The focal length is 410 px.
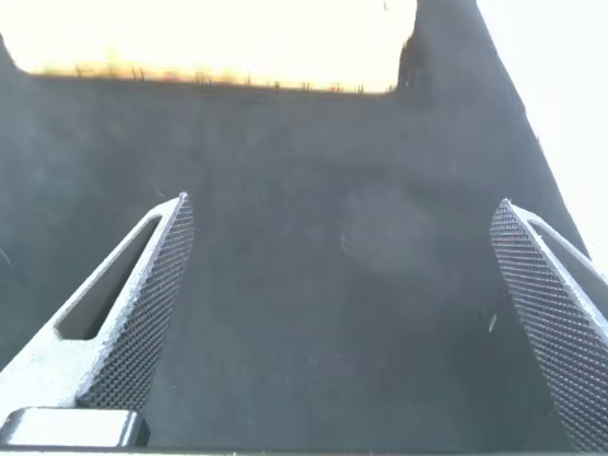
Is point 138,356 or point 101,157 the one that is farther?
point 101,157

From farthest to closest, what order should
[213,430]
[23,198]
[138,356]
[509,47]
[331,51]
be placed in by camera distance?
[509,47]
[331,51]
[23,198]
[213,430]
[138,356]

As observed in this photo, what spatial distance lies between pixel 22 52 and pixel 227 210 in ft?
0.875

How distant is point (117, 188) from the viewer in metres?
0.336

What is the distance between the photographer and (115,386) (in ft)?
0.265

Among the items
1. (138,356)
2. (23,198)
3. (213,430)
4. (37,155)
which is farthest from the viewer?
(37,155)

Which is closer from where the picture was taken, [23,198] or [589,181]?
[23,198]

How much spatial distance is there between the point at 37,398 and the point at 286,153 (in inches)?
12.32

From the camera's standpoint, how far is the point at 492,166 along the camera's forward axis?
367 millimetres

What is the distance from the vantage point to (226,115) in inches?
15.33

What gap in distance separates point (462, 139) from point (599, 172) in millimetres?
122

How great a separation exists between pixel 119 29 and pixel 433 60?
0.323m

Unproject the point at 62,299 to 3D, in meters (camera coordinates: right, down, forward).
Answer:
(-0.165, 0.049, 0.282)

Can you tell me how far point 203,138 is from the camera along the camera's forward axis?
0.371m

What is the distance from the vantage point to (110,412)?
2.66 inches

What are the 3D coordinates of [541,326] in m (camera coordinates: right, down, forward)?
(0.061, 0.025, 0.104)

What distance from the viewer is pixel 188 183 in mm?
343

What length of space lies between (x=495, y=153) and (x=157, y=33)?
1.090 feet

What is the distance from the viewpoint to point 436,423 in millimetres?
249

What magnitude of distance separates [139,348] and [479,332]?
252mm

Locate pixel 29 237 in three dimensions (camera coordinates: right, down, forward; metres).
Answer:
(-0.204, 0.007, 0.307)

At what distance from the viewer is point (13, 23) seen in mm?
371

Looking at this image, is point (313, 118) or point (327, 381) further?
point (313, 118)
